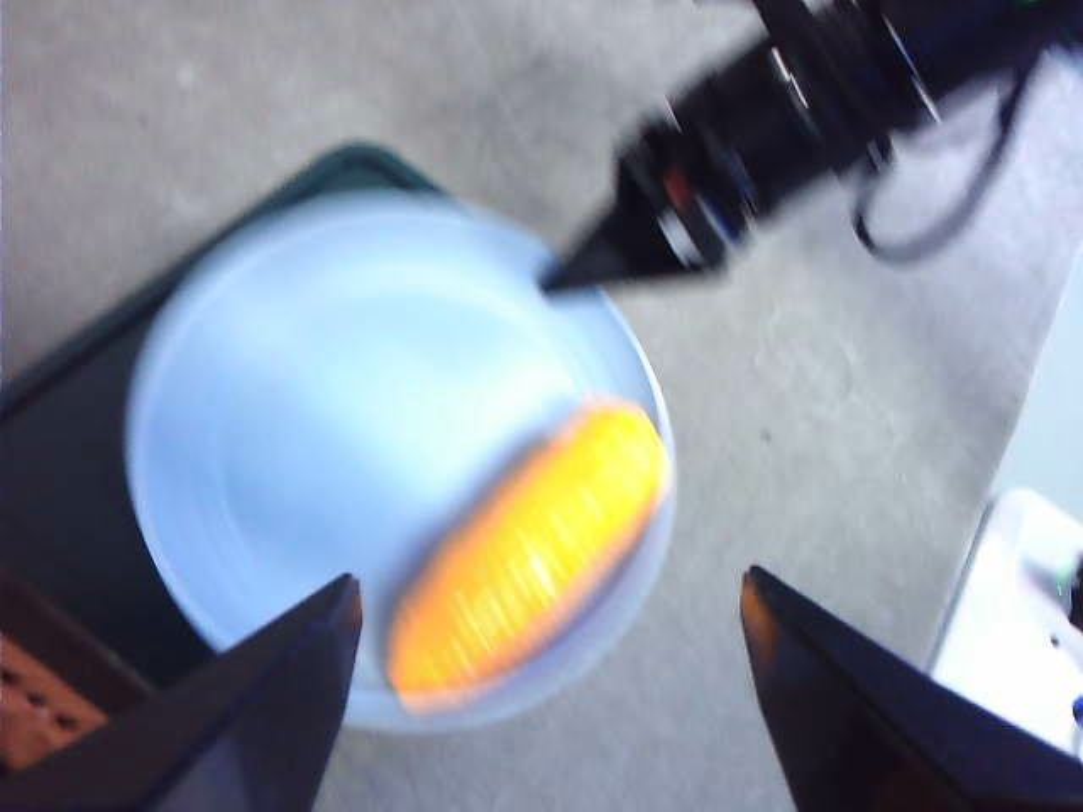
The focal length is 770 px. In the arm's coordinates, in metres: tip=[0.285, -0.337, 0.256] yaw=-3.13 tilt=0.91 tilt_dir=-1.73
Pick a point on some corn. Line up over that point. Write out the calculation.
Corn: pixel (527, 552)
Going straight down, the gripper lands at: (437, 758)
Error right in the picture ~ 0.026 m
Error up in the picture ~ 0.069 m
Picture right, in the arm's axes = (cos(yaw), sin(yaw)) = (cos(-3.13), sin(-3.13)) = (-1.000, -0.012)
Picture up, in the arm's axes = (-sin(yaw), cos(yaw)) = (0.012, -1.000)
Move = error right * picture right + error up * picture up = 0.026 * (-1.000, -0.012) + 0.069 * (0.012, -1.000) = (-0.025, -0.069) m
New position = tip + move = (0.285, -0.337) + (-0.025, -0.069) = (0.260, -0.406) m
Distance to move = sqrt((-0.025)**2 + (-0.069)**2) = 0.073 m
Lined up already (within 0.02 m)? 0.073 >= 0.02, so no
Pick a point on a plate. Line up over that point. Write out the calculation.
Plate: pixel (339, 389)
Going straight down, the gripper lands at: (437, 758)
Error right in the picture ~ -0.055 m
Error up in the picture ~ 0.131 m
Picture right, in the arm's axes = (cos(yaw), sin(yaw)) = (cos(-3.13), sin(-3.13)) = (-1.000, -0.012)
Picture up, in the arm's axes = (-sin(yaw), cos(yaw)) = (0.012, -1.000)
Move = error right * picture right + error up * picture up = -0.055 * (-1.000, -0.012) + 0.131 * (0.012, -1.000) = (0.057, -0.130) m
New position = tip + move = (0.285, -0.337) + (0.057, -0.130) = (0.342, -0.467) m
Distance to move = sqrt(0.057**2 + (-0.130)**2) = 0.142 m
Lined up already (within 0.02 m)? 0.142 >= 0.02, so no
